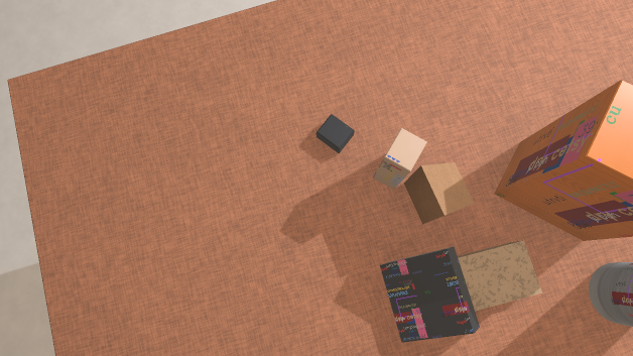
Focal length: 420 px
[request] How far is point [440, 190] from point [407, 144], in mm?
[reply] 60 mm.
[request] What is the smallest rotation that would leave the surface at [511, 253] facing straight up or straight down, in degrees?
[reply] 0 deg.
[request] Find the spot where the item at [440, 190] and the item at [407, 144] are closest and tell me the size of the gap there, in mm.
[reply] 6 mm.
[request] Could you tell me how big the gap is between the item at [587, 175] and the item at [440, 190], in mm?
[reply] 25 mm.
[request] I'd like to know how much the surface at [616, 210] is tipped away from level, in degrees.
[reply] 90 deg.
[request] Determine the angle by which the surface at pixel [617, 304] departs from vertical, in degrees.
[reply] 0 deg.
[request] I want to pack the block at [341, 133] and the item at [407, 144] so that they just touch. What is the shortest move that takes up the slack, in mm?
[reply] 45 mm.
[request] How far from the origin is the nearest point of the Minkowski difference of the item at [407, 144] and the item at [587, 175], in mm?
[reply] 103 mm.
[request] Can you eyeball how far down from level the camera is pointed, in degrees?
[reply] 78 deg.
